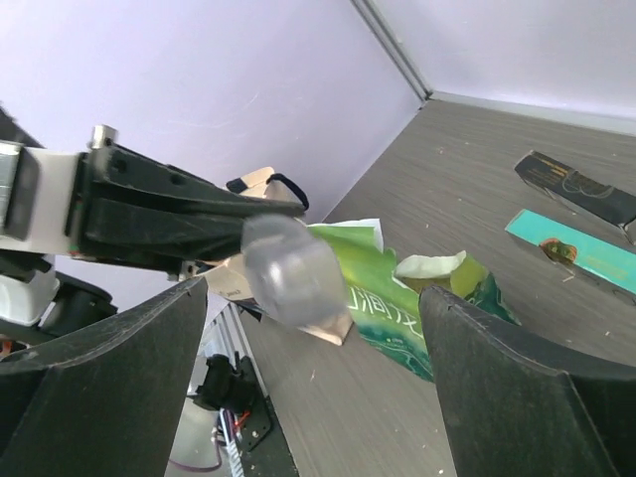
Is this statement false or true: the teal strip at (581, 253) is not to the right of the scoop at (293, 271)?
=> false
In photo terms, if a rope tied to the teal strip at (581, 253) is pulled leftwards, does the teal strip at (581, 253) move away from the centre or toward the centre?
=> toward the centre
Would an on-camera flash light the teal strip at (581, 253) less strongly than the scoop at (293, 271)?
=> yes
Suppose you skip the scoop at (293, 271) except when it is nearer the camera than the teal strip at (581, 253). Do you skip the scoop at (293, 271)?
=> no
